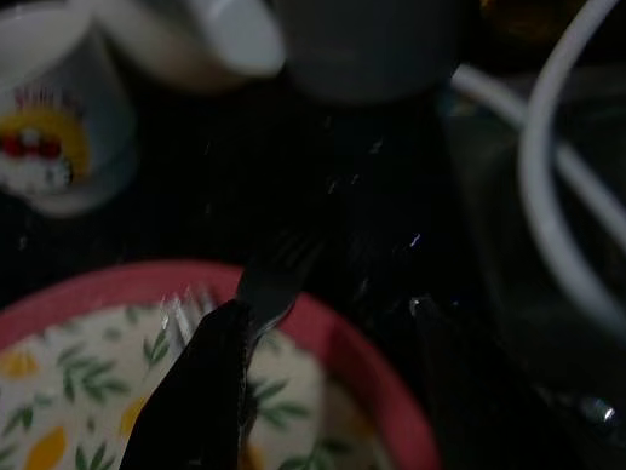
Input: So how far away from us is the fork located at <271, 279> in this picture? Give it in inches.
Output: 7.2 in
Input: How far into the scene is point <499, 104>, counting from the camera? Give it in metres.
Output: 0.297 m
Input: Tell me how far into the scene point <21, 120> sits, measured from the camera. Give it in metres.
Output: 0.212 m
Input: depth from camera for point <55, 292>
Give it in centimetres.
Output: 18.8 cm
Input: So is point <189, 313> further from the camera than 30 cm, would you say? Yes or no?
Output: no
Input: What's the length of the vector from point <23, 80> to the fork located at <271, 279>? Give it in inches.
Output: 5.3 in
